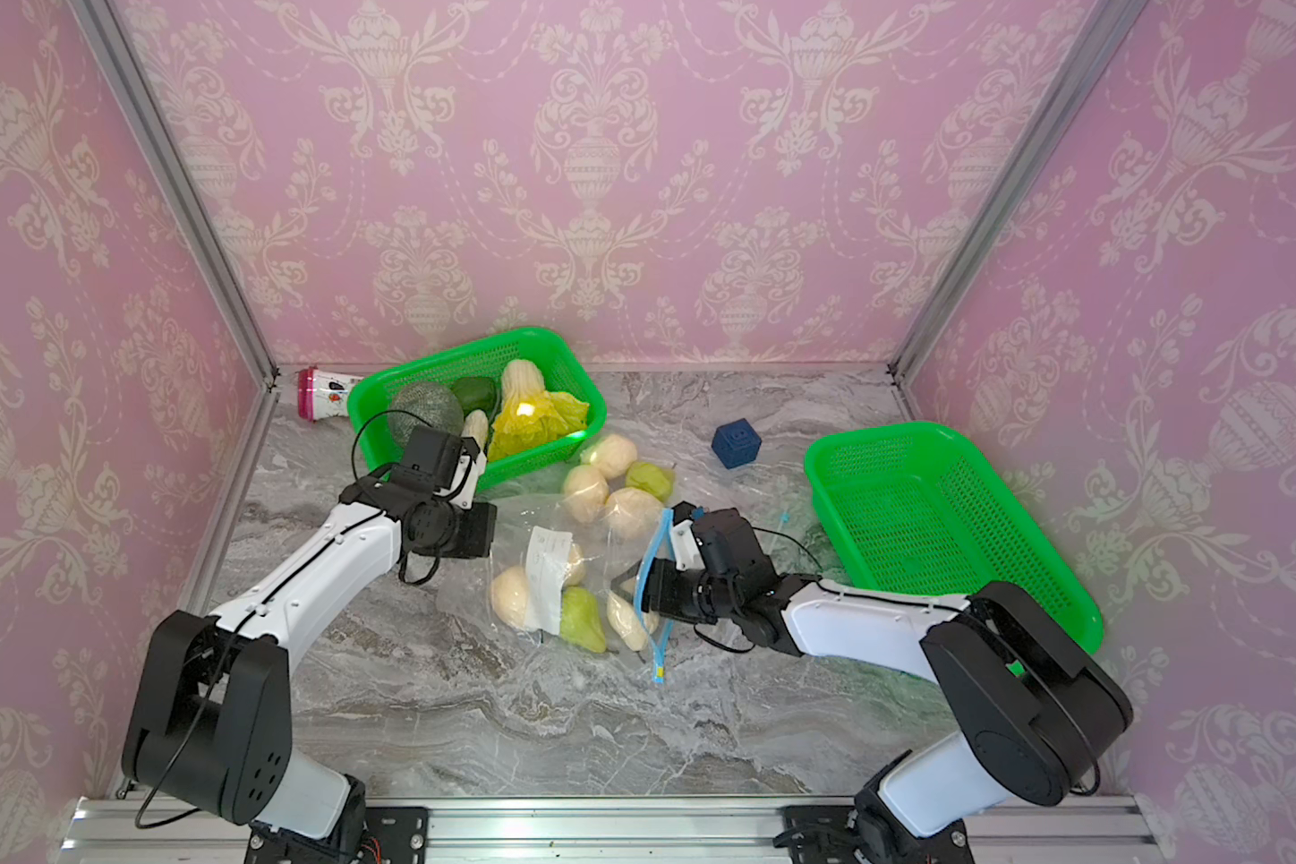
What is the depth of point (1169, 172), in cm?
73.7
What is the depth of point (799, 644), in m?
0.656
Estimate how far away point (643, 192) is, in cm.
98.2
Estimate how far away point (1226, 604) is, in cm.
67.8
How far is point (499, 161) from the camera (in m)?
0.948
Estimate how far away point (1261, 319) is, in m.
0.641
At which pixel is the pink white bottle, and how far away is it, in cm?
(320, 394), 109.4 cm
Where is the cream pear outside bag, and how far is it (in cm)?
(613, 454), 103.3 cm
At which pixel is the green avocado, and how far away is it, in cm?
(473, 392), 111.6 cm
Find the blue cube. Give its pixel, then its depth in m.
(737, 443), 1.057 m
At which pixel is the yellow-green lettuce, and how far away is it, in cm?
(524, 423), 101.5 cm
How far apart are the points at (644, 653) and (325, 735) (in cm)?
41.6
